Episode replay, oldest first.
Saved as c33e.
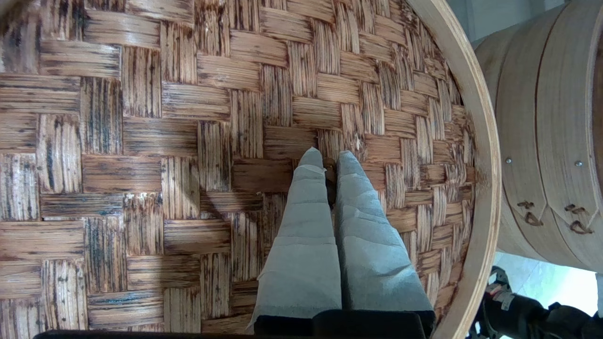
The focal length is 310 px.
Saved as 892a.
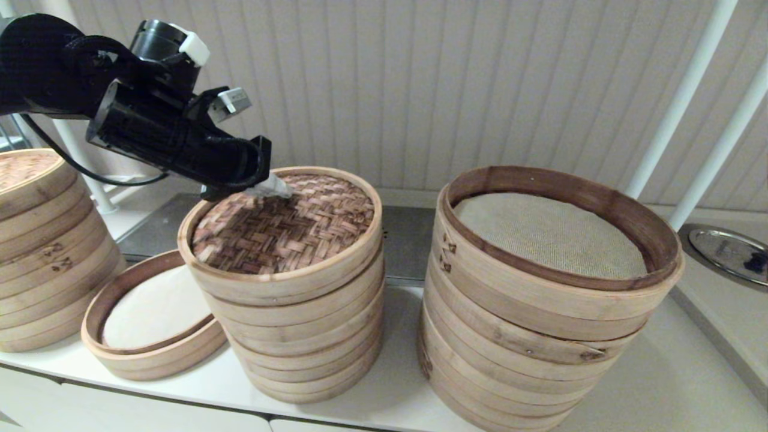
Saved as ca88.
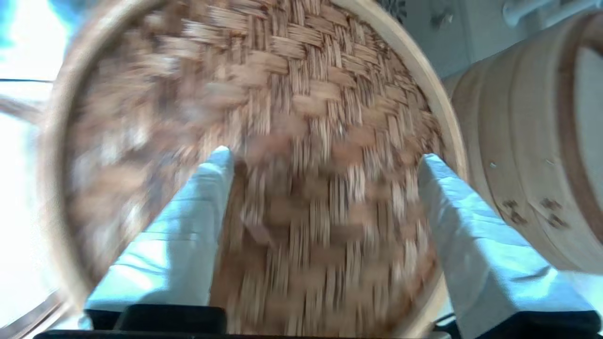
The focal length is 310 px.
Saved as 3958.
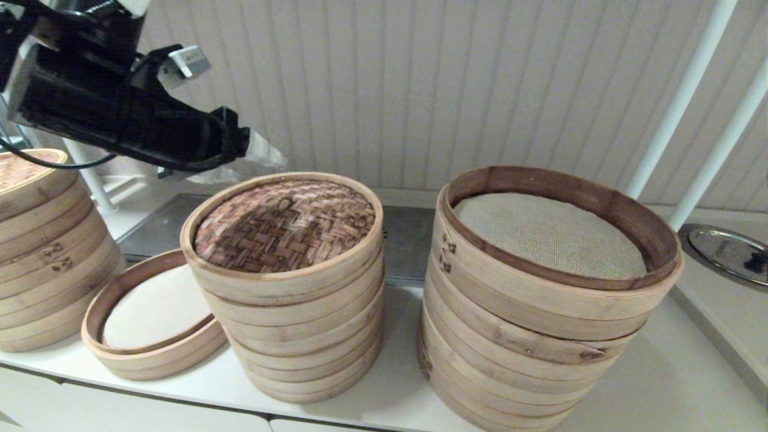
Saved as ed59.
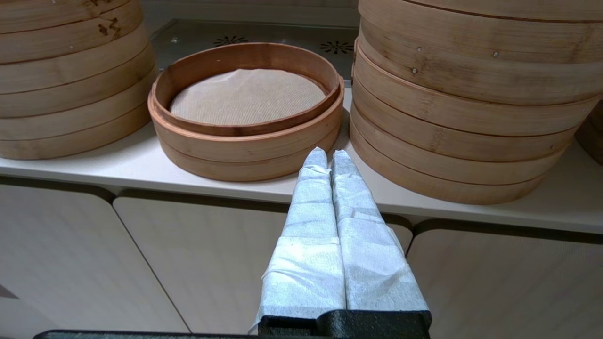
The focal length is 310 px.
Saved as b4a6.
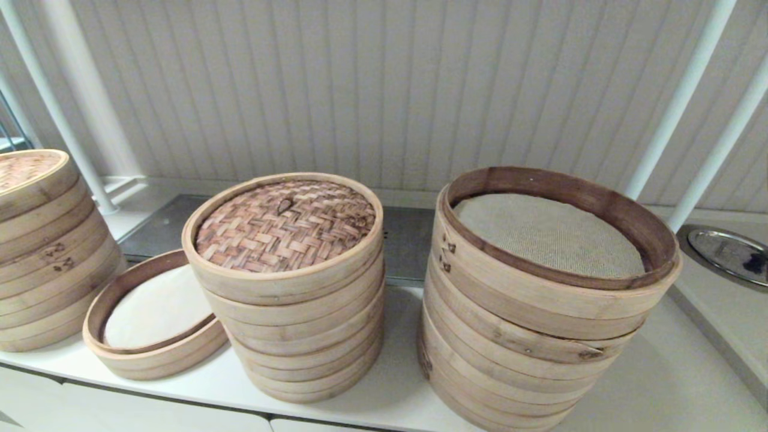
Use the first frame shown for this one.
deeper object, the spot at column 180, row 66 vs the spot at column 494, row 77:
The spot at column 494, row 77.
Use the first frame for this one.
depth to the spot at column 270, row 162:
130 mm.
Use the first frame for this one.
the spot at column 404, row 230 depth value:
165 mm.
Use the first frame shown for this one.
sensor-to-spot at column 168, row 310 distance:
117 mm.
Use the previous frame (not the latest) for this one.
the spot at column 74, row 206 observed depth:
460 mm.
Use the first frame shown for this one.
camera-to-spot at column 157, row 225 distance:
112 mm.
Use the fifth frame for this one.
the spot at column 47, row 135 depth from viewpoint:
419 mm.
